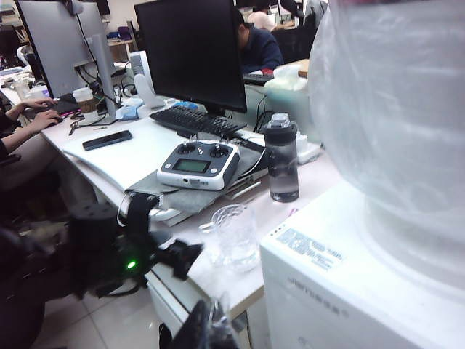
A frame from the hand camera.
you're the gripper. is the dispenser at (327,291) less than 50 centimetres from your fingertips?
Yes.
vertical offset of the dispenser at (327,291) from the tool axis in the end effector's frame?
15.6 centimetres down.
